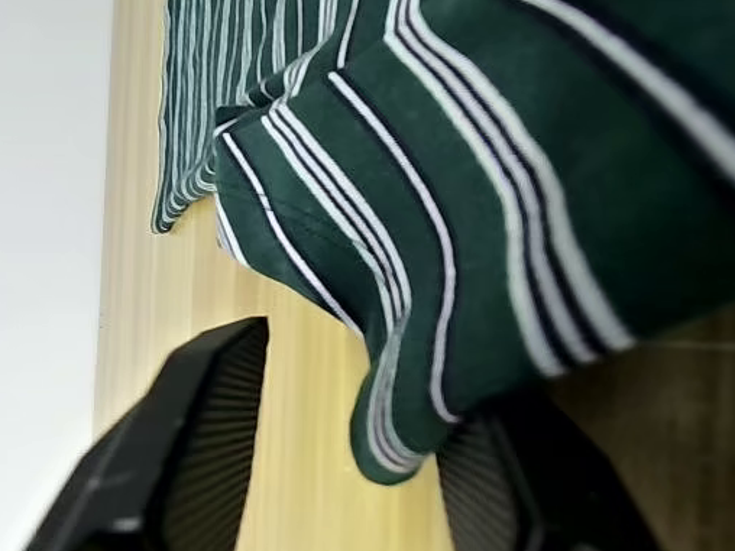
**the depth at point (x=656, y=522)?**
8.0 cm.

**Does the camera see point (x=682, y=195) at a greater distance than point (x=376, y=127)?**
No.

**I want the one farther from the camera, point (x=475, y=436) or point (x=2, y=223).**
Point (x=2, y=223).

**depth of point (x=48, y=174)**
57.3 cm.

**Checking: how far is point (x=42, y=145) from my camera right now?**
56.6 cm.

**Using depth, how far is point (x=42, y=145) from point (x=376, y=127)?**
65.7 cm.

